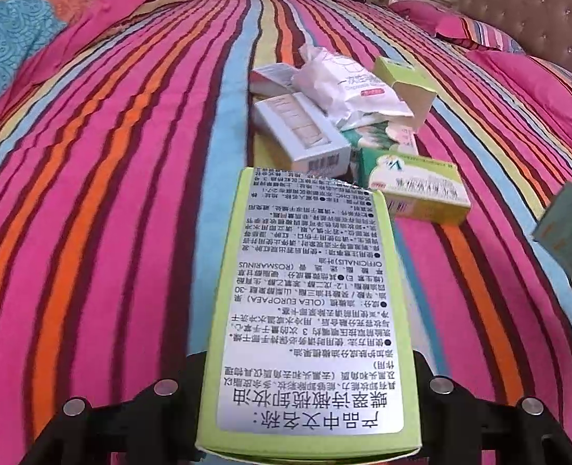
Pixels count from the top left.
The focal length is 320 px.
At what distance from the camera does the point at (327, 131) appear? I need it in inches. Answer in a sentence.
Measured from the camera, the point at (327, 131) is 9.1 inches away.
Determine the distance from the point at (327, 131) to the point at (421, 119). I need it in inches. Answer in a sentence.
Measured in 3D, the distance from the point at (327, 131) to the point at (421, 119) is 5.2 inches.
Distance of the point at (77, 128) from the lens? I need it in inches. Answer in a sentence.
The range from the camera to the point at (77, 128) is 10.7 inches.
